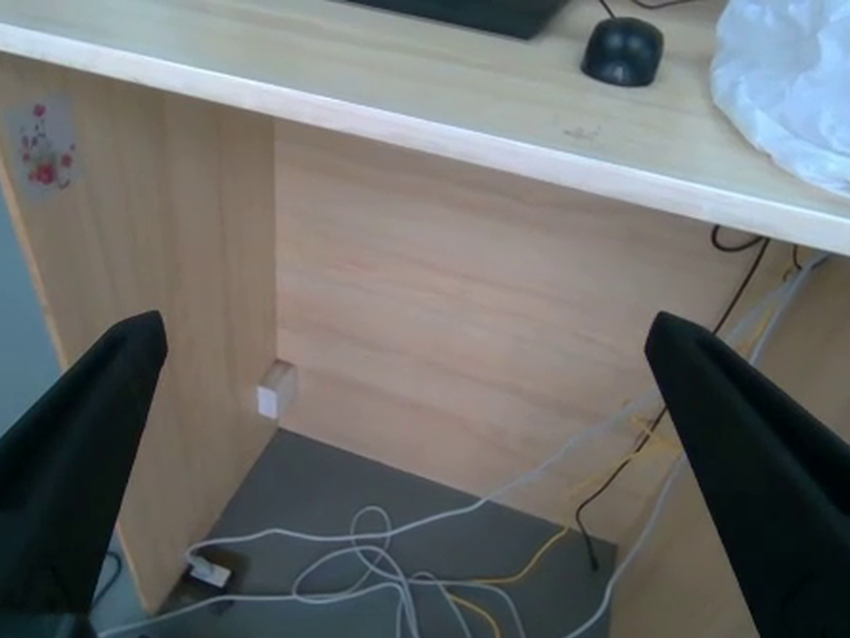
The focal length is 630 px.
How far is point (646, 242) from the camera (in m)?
0.819
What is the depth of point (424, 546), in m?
1.165
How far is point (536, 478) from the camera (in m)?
1.157
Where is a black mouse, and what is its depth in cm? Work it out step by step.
Location: (623, 54)
Opposite edges: (590, 40), (658, 63)
Span in pixels = √((658 − 590)² + (63 − 40)²) = 72 px
Physical span ≈ 4.9 cm
Depth = focal length × physical span / span in pixels = 630 × 4.9 / 72 = 42.9 cm
